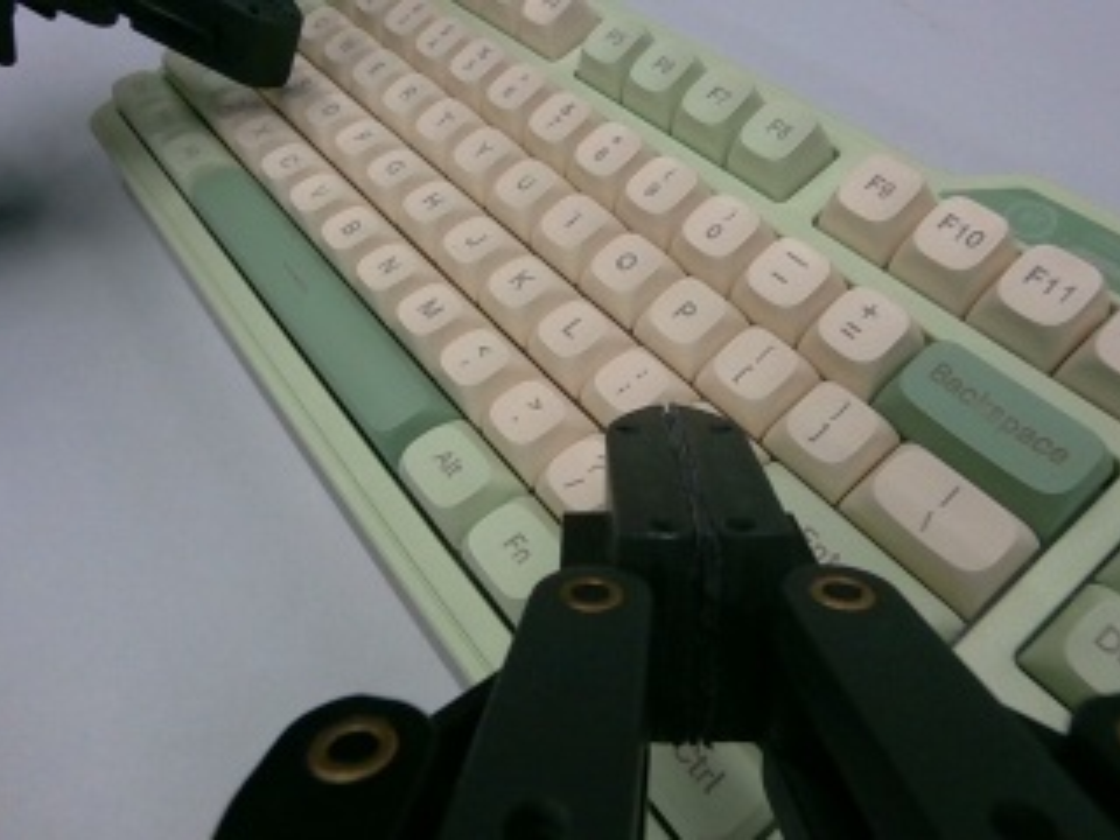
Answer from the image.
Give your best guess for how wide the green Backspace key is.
1.7 cm
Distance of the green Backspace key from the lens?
12.6 cm
